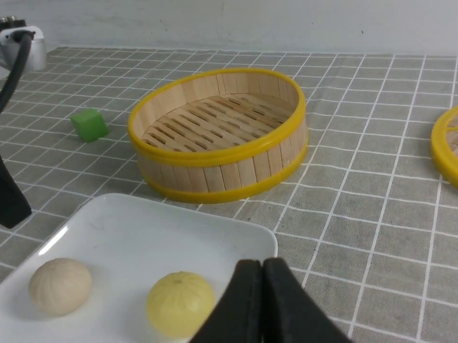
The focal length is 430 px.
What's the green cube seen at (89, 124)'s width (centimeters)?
4.4cm
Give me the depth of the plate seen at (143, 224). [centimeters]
47.0cm
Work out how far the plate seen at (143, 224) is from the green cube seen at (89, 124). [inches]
9.3in
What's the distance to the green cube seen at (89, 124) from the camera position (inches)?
24.9in
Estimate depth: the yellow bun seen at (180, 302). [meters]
0.336m
